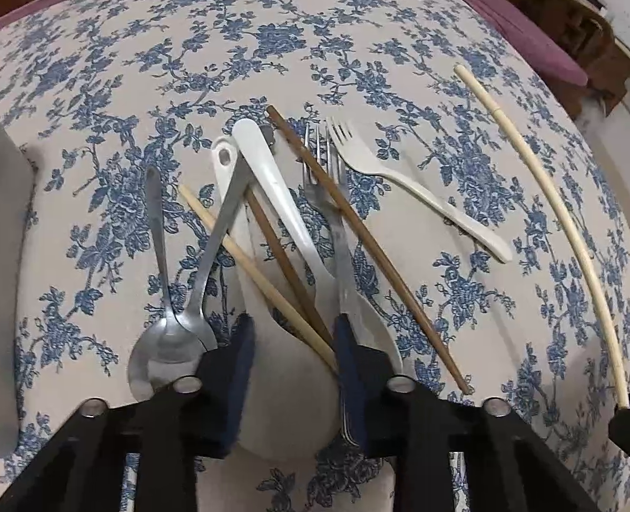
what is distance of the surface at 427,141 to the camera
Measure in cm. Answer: About 22 cm from the camera.
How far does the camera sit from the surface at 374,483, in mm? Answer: Somewhere near 129 mm.
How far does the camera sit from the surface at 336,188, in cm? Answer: Around 18 cm.
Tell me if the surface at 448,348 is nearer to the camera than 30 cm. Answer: yes
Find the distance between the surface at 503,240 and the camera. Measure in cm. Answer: Close to 20 cm.
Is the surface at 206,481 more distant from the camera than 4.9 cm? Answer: yes
